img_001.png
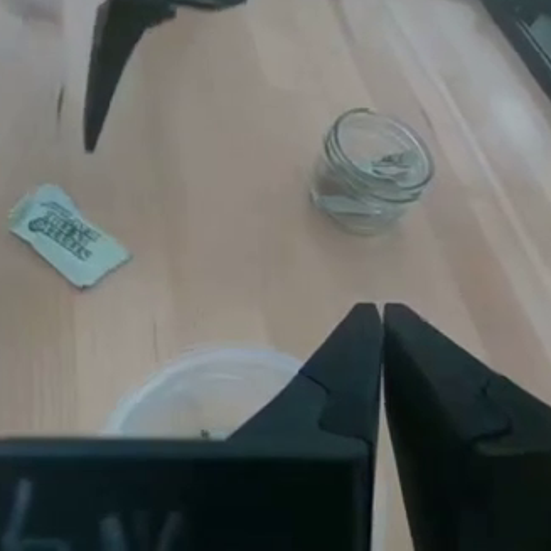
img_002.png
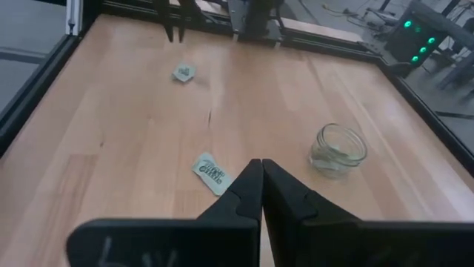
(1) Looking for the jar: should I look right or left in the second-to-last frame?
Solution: Right.
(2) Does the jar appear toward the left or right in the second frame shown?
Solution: Right.
